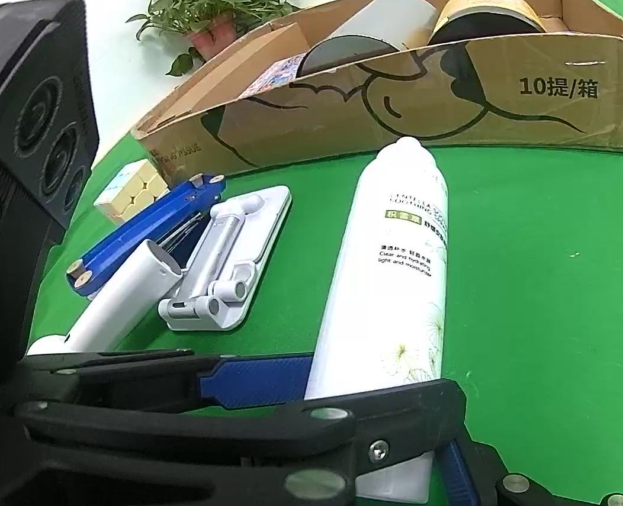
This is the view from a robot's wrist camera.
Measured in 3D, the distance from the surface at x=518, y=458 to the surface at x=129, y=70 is 1168 millimetres.
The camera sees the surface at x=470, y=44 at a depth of 167 millimetres.
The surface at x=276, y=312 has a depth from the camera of 197 millimetres.
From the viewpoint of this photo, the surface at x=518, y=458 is 100 millimetres away.
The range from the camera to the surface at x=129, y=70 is 875 millimetres.
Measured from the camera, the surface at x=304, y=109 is 244 millimetres away.
